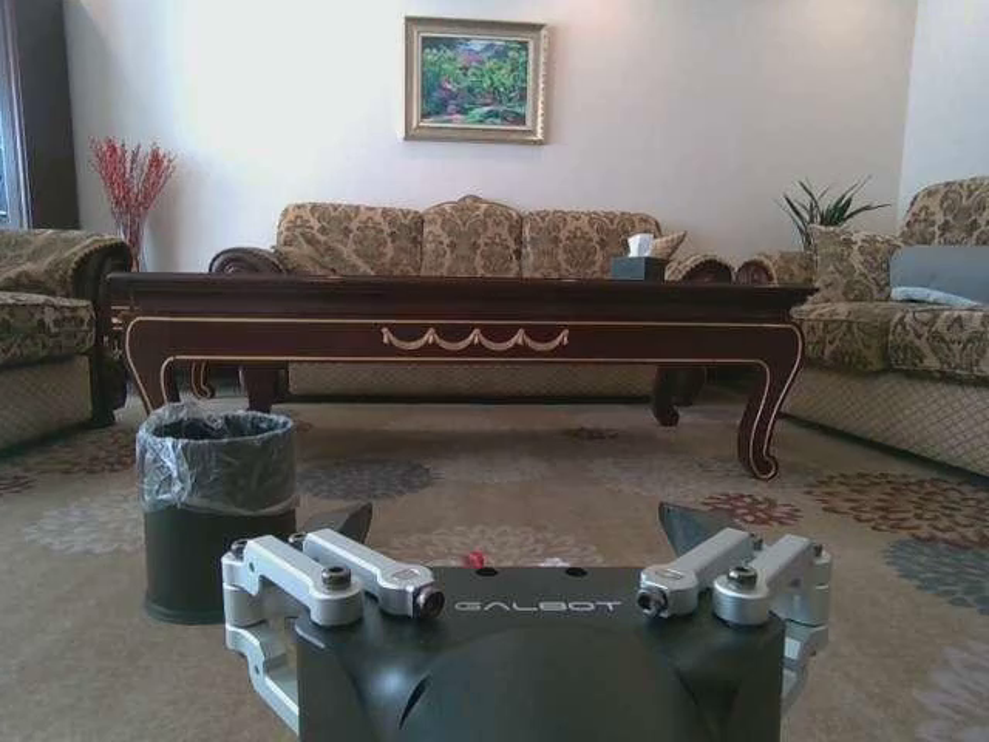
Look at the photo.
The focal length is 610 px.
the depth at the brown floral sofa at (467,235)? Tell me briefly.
About 3181 millimeters.
